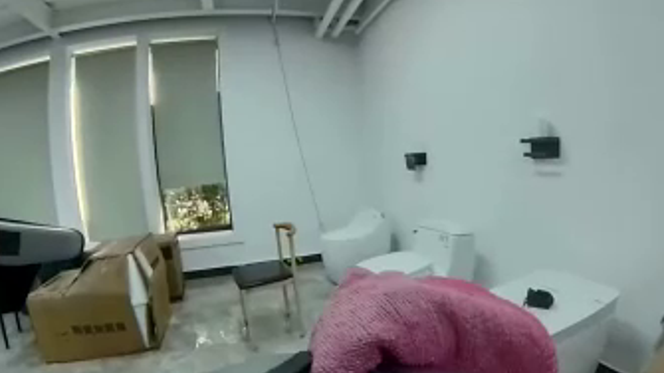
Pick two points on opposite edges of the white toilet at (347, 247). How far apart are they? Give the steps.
Actual size ≈ 66.7 cm
Edges: (323, 263), (387, 222)
Apparent size = √((387 - 323)² + (263 - 222)²) = 76 px
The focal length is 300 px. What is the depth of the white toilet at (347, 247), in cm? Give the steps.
Distance from the camera = focal length · actual size / apparent size = 300 · 66.7 / 76 = 263.3 cm
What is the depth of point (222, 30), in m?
2.774
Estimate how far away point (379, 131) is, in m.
2.938
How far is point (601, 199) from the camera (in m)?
1.013
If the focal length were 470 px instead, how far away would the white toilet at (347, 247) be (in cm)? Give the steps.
Distance from the camera = focal length · actual size / apparent size = 470 · 66.7 / 76 = 412.5 cm
